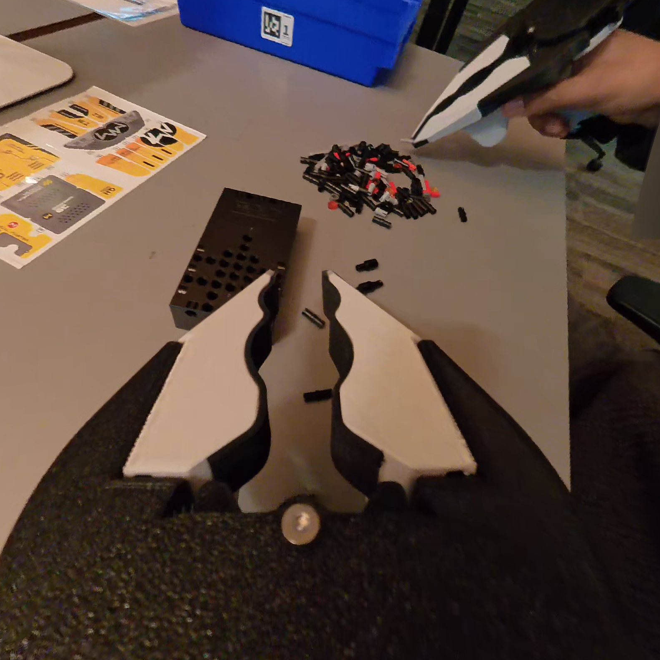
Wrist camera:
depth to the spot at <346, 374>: 10.6 centimeters
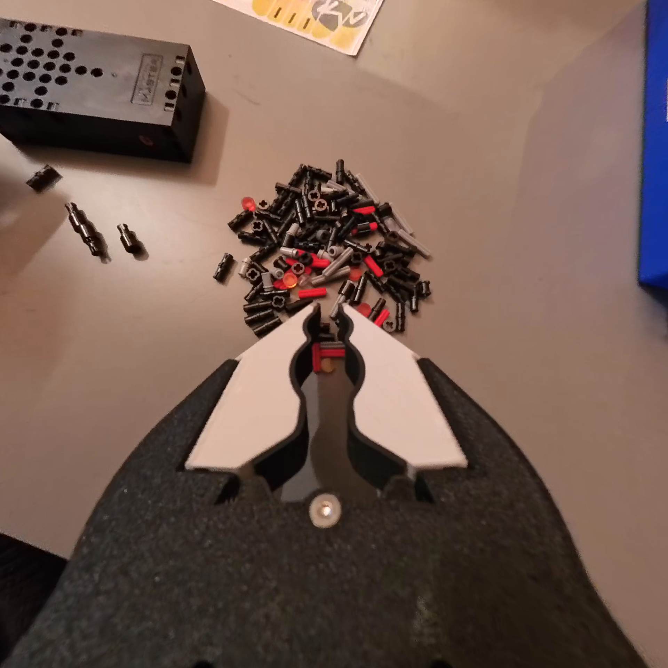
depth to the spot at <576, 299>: 17.4 centimeters
